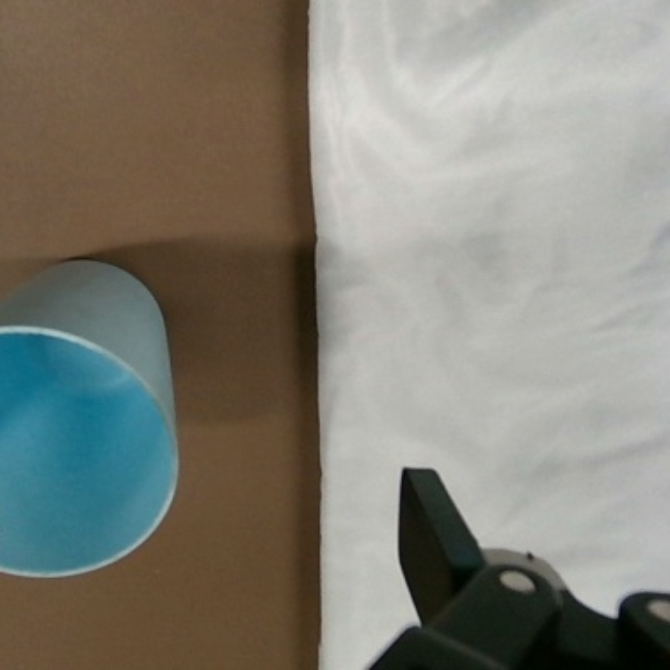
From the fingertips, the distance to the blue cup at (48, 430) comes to 10 centimetres.
